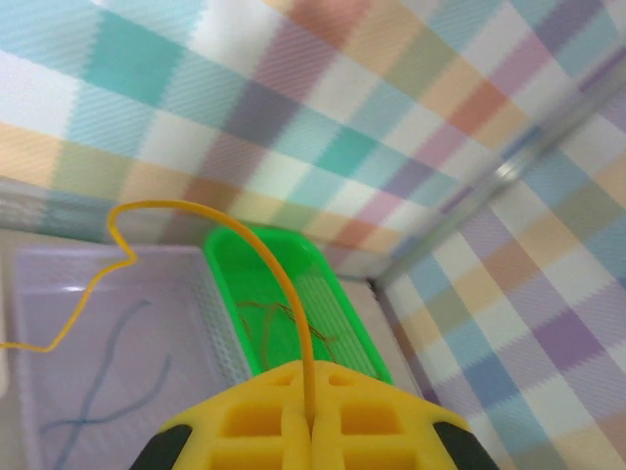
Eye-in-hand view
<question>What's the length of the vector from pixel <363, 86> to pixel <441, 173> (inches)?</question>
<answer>12.2 inches</answer>
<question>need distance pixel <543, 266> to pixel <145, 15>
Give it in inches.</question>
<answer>31.3 inches</answer>
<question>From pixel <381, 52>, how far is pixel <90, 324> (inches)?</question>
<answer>21.4 inches</answer>
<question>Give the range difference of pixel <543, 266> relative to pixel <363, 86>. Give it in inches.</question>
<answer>7.9 inches</answer>
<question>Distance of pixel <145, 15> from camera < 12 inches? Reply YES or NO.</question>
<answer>NO</answer>
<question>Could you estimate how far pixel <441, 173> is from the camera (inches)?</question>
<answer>31.0 inches</answer>
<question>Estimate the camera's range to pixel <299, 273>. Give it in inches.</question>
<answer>31.0 inches</answer>
